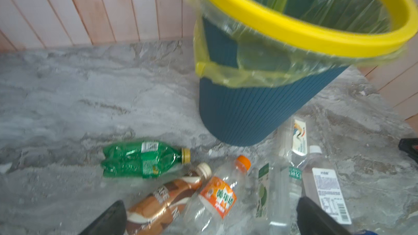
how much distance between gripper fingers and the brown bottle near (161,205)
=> ~216 mm.
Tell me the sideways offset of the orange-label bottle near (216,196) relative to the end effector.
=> 12 mm to the right.
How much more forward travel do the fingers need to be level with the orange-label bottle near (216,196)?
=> ~138 mm.
